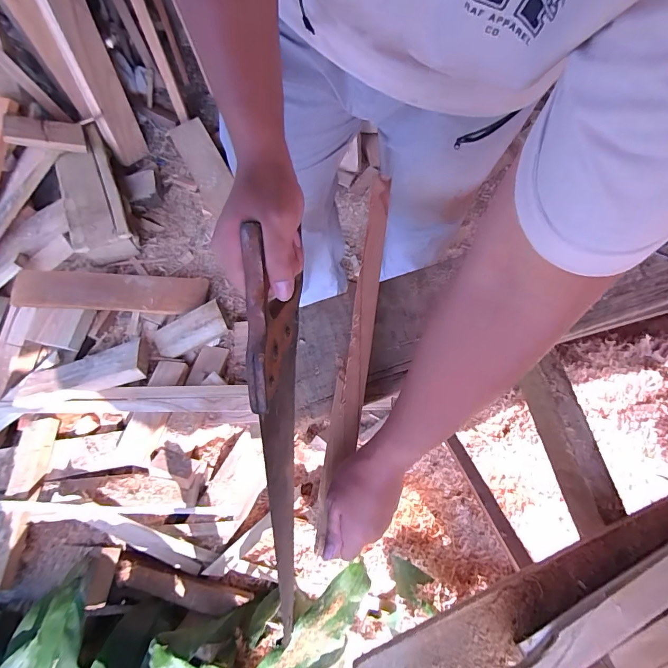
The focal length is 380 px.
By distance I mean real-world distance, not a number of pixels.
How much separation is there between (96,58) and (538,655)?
1692 mm

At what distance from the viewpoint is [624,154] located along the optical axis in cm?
17.6

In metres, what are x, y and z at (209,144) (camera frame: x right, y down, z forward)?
(-0.426, -0.650, 1.301)

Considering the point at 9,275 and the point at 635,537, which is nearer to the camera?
the point at 635,537

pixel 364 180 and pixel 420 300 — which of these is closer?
pixel 420 300

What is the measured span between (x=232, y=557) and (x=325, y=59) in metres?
0.97

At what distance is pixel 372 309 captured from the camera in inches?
20.67

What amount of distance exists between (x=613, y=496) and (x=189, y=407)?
872mm

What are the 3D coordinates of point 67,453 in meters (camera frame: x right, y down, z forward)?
(-0.732, 0.329, 1.044)

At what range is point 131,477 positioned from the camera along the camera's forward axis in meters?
0.97

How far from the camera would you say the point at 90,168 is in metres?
1.23

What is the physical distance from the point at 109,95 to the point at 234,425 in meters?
1.13

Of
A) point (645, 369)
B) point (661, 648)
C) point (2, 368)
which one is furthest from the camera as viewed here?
point (2, 368)

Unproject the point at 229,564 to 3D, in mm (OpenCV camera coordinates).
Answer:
(-240, 527, 870)

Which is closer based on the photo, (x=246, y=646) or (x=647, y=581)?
(x=647, y=581)

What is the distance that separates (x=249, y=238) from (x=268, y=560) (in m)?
0.87

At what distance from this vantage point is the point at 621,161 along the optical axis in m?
0.18

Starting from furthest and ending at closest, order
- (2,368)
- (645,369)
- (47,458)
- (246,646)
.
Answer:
(2,368) > (47,458) > (645,369) > (246,646)

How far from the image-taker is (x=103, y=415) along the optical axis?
110.7 centimetres

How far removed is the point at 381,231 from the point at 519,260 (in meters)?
0.32

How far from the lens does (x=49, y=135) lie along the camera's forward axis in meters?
1.22

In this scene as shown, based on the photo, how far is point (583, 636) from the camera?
383 mm

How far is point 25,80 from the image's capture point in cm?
127.6
